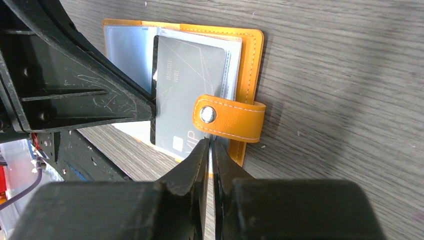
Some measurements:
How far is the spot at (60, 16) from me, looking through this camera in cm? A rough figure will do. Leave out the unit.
14
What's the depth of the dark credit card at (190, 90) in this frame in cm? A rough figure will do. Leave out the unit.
15
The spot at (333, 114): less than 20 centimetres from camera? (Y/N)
Y
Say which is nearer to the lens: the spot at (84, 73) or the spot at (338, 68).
spot at (338, 68)
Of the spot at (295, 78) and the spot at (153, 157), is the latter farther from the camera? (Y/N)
Y
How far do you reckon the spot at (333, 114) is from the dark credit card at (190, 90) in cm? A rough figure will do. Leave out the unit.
9
